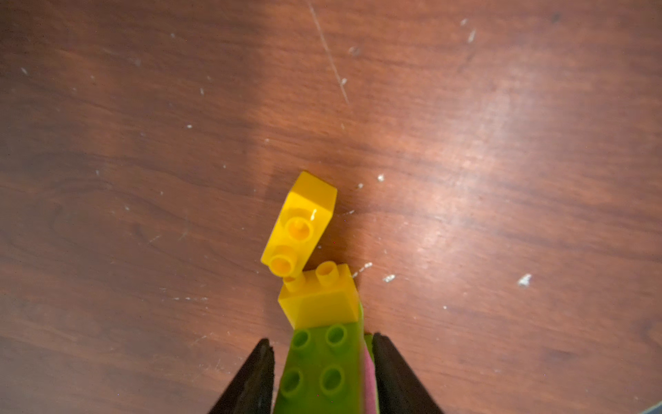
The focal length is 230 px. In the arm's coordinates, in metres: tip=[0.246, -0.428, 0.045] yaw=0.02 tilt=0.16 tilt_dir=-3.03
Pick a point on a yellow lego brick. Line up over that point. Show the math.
Yellow lego brick: at (304, 217)
Going straight down, the gripper lands at: (335, 290)
Gap right in the image ≈ -0.008 m
Gap up in the image ≈ 0.051 m
Image right, in the arm's axes = (cos(yaw), sin(yaw)) = (cos(0.02), sin(0.02)) = (1.000, 0.020)
Image up, in the arm's axes = (-sin(yaw), cos(yaw)) = (-0.020, 1.000)
Move = gap right × image right + gap up × image up = -0.008 × (1.000, 0.020) + 0.051 × (-0.020, 1.000) = (-0.009, 0.051) m
Target = tip + move = (0.246, -0.428) + (-0.009, 0.051) = (0.237, -0.377) m
Length of the move = √((-0.009)² + 0.051²) = 0.052 m
Lined up before the move (within 0.02 m)? 0.052 ≥ 0.02, so no
